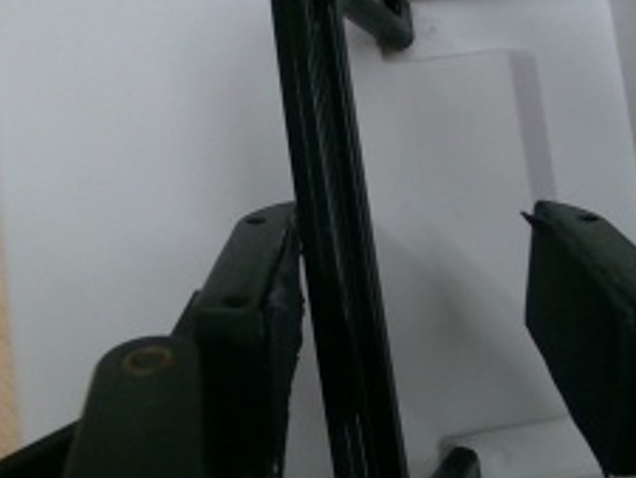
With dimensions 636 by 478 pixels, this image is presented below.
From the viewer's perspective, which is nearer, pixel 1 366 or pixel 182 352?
pixel 182 352

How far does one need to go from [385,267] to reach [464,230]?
0.060 ft

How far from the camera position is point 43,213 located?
129 millimetres

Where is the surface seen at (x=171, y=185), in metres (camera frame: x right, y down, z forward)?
(-0.030, -0.011, 0.128)

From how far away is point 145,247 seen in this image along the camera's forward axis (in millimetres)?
127

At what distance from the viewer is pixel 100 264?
0.419 feet

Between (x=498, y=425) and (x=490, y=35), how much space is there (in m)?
0.082

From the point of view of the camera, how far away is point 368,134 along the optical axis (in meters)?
0.127

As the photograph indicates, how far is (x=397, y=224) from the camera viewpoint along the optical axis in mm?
126

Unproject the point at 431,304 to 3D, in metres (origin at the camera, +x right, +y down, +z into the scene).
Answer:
(0.023, 0.013, 0.126)

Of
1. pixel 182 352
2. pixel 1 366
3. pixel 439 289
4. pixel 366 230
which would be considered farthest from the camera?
pixel 1 366

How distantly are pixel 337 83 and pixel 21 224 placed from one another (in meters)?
0.075

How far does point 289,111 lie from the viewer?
9.2cm

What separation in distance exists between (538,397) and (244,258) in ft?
0.253

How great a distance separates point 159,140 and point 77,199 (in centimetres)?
2.0

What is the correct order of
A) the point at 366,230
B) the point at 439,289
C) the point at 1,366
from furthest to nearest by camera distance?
the point at 1,366 > the point at 439,289 > the point at 366,230

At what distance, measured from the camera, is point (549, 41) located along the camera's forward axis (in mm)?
128

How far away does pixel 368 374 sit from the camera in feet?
0.302

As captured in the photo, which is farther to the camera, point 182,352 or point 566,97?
point 566,97

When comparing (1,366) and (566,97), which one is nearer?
(566,97)

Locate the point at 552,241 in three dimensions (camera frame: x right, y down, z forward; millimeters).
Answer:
(33, 0, 85)

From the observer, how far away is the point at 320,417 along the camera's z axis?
112 millimetres
